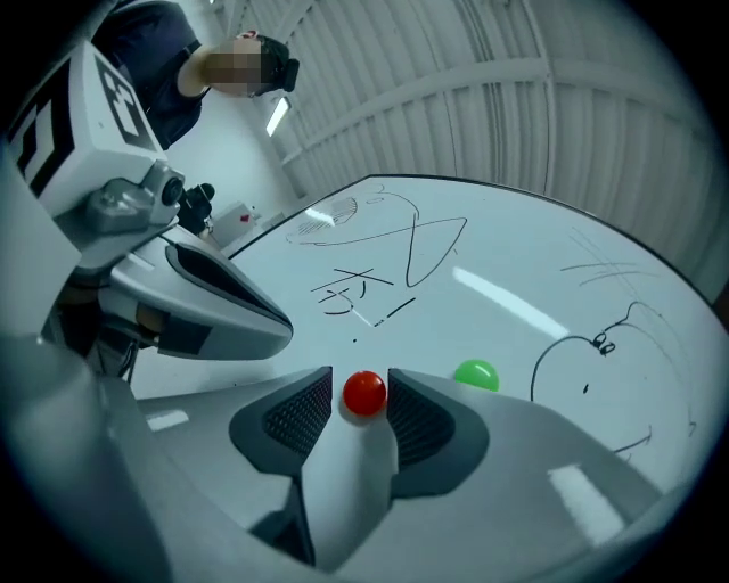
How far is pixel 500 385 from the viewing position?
0.087m

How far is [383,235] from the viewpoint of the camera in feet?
0.790

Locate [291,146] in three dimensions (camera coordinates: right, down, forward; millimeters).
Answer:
(-1273, -2511, 2394)

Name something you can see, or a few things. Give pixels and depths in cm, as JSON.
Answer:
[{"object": "red magnet", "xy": [366, 392], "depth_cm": 10.0}, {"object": "green magnet", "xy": [477, 372], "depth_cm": 9.0}, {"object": "whiteboard", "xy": [514, 263], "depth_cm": 14.7}]

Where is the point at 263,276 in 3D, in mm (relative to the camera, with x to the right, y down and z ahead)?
(-160, -20, 255)

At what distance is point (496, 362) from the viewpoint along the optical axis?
9.8 centimetres

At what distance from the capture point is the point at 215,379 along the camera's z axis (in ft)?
0.467

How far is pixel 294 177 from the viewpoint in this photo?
3.264 meters

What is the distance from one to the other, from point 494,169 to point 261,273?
5.364ft

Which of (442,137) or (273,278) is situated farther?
(442,137)

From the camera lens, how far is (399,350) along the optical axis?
0.126m

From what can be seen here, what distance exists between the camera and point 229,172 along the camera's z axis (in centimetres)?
232.7

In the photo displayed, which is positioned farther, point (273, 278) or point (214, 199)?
point (214, 199)

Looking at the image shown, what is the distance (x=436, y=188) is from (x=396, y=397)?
1.268ft

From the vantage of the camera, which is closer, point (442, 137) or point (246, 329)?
point (246, 329)

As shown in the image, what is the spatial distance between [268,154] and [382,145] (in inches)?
101.90

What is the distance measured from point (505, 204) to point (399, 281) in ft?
0.820

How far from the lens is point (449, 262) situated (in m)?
0.173
